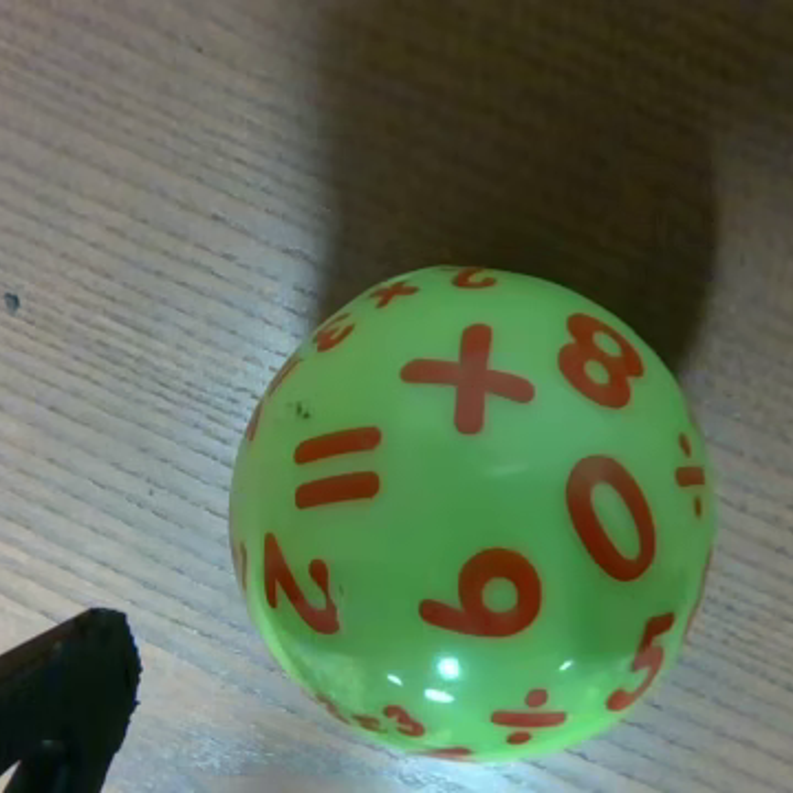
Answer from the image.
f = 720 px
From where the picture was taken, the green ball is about 71 millimetres away.
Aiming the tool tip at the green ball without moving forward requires 2 millimetres right and 29 millimetres up.
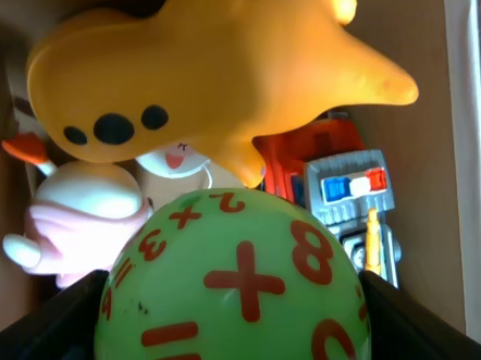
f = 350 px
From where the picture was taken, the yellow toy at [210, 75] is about 131 millimetres away.
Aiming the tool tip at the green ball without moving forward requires 2 millimetres right and 23 millimetres up.
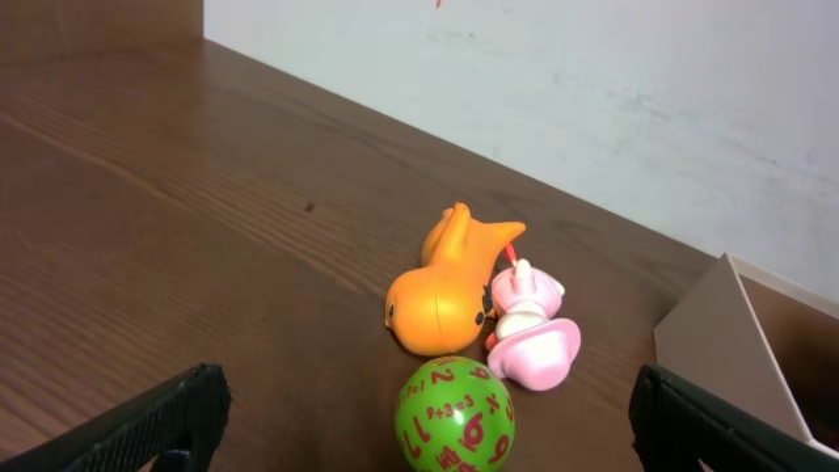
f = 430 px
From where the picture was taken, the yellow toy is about 275 millimetres away.
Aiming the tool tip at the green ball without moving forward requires 17 millimetres right and 104 millimetres down.
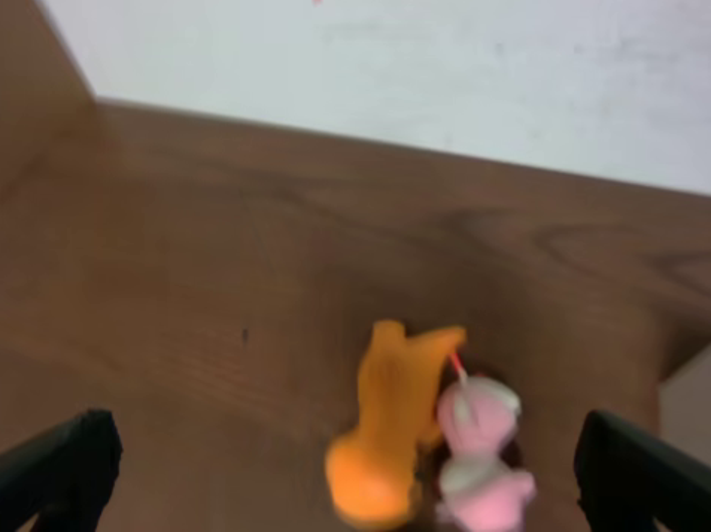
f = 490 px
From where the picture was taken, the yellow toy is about 319 millimetres away.
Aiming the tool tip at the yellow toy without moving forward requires 22 millimetres right and 181 millimetres down.
